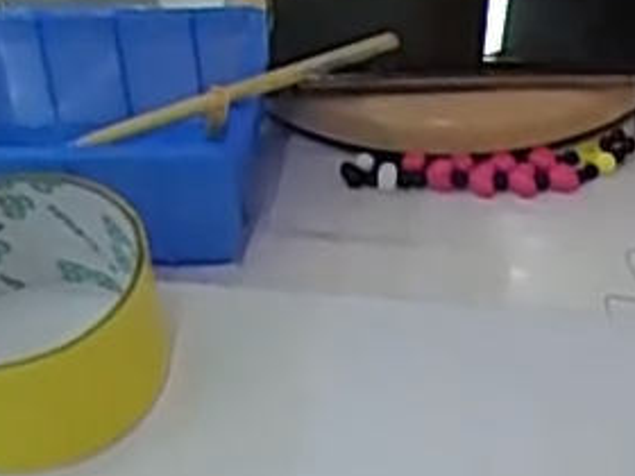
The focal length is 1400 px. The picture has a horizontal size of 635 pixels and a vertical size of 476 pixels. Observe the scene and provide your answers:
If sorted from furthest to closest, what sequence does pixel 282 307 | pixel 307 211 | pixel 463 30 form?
pixel 463 30
pixel 307 211
pixel 282 307

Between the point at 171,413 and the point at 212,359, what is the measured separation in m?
0.026

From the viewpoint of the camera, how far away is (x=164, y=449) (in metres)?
0.418

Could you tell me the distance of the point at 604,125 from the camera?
527mm

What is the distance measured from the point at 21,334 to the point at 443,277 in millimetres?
141

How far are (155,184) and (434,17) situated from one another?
18.3 centimetres

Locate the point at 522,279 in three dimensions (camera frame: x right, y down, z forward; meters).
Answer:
(0.068, 0.014, 0.464)

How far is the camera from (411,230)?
0.495 metres

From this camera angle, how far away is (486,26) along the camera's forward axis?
0.592 metres

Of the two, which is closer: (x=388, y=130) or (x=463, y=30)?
(x=388, y=130)

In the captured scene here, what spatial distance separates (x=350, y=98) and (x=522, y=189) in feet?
0.240

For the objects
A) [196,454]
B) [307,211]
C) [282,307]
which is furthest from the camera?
[307,211]

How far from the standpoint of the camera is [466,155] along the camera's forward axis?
1.674 ft

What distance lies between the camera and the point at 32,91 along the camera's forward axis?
54.6 centimetres

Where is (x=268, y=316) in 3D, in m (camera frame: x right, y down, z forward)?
(-0.016, 0.025, 0.458)

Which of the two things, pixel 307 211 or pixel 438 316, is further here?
pixel 307 211

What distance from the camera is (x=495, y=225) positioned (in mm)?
494

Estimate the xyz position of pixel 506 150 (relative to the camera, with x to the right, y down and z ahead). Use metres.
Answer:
(0.070, -0.032, 0.513)

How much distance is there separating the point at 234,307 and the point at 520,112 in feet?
0.453

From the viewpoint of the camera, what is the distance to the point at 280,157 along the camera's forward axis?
0.538 metres

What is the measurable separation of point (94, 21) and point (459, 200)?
0.499 ft

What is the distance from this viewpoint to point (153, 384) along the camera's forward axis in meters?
0.424

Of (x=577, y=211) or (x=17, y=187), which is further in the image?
(x=577, y=211)
